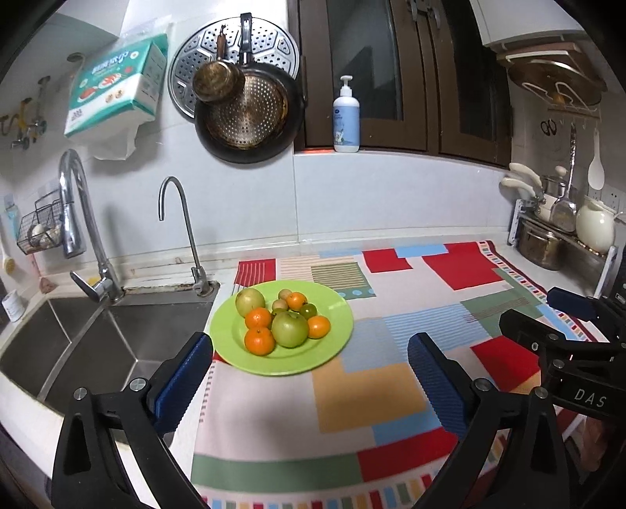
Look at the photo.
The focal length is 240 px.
Q1. How far off is the spot at (501, 185) from whoever took this picture? I need it in mm. Leave out the unit.
A1. 554

Q2. Say the depth of the spot at (463, 101). I need it in mm. Leave out the unit.
A2. 493

Q3. How far off is the spot at (458, 99) from whoever took this picture? I need it in mm. Leave out the unit.
A3. 488

Q4. Between the spot at (345, 465) and the spot at (283, 186), which is further from where the shot was taken?
A4. spot at (283, 186)

Q5. depth from camera for the spot at (329, 237)
I need it in mm. Leave out the unit.
A5. 580

Q6. How far away from the viewer does the spot at (488, 251) sit? I need it in mm. Leave out the unit.
A6. 575

Q7. Tell me how far it is between the spot at (458, 99) and the spot at (345, 465). I need it in mm. Leave out the unit.
A7. 867

